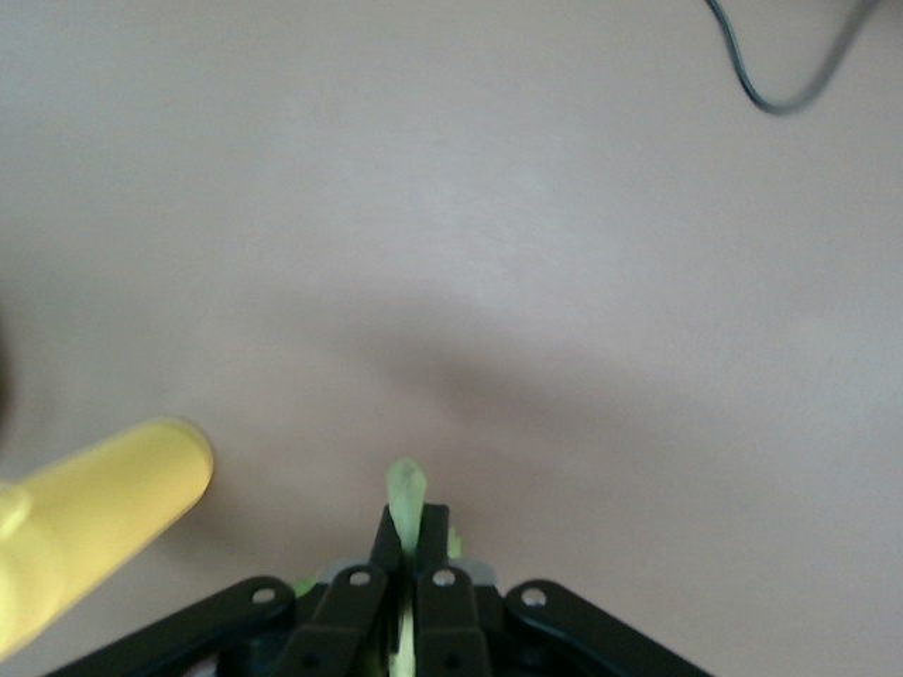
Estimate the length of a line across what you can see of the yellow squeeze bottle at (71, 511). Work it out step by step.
True size ≈ 6.2 cm
Endpoints: (38, 471), (117, 567)
Size in the image = √((117 - 38)² + (567 - 471)²) = 124 px
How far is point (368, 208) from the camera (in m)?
0.345
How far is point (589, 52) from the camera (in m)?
0.329
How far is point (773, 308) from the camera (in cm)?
33.9
